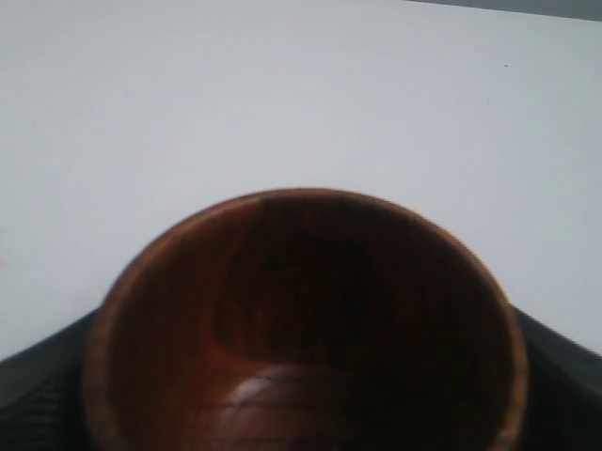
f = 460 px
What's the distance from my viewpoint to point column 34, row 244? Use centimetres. The camera is 18.3 cm from point column 34, row 244.
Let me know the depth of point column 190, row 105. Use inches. About 10.0 in.
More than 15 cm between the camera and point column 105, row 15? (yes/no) yes
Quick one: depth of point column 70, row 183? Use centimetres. Estimated at 20.8 cm.
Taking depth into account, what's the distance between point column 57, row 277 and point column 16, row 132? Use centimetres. I get 10.0 cm.
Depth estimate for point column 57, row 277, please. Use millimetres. Roughly 173 mm.
